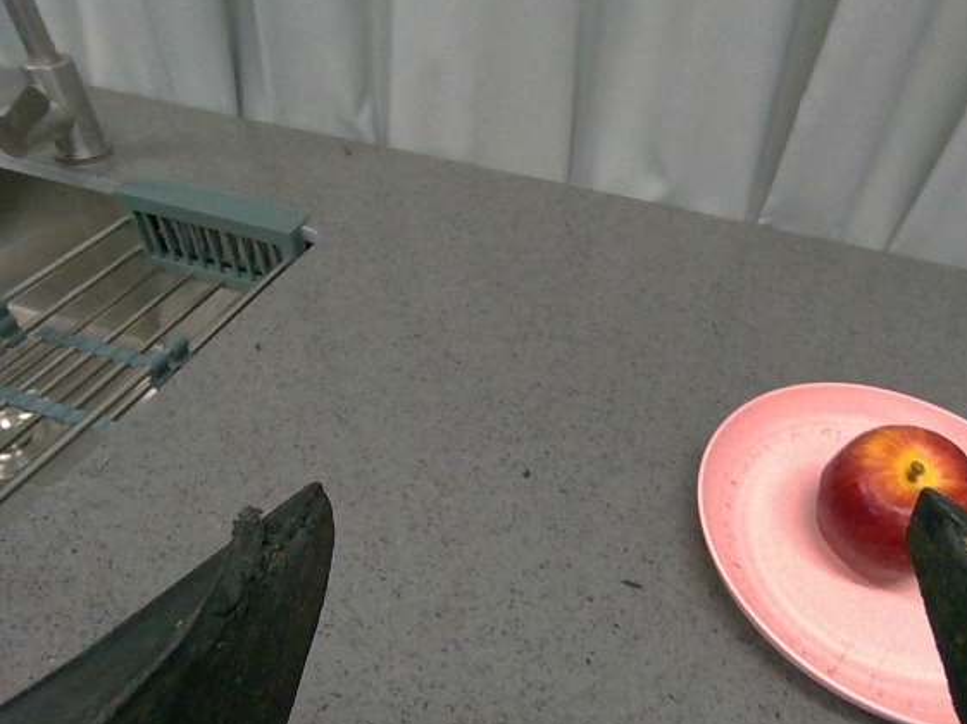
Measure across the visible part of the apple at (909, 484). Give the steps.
Physical span ≈ 8.3 cm
Edge pixels: (829, 545), (958, 447)
Apparent span = √((958 − 829)² + (545 − 447)²) = 162 px
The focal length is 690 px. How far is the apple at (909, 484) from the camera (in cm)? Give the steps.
Depth = focal length × physical span ÷ apparent span = 690 × 8.3 ÷ 162 = 35.4 cm
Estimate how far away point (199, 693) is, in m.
0.068
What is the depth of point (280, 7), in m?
0.692
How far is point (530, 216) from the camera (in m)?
0.667
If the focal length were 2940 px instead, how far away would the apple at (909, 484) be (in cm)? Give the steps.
Depth = focal length × physical span ÷ apparent span = 2940 × 8.3 ÷ 162 = 150.6 cm
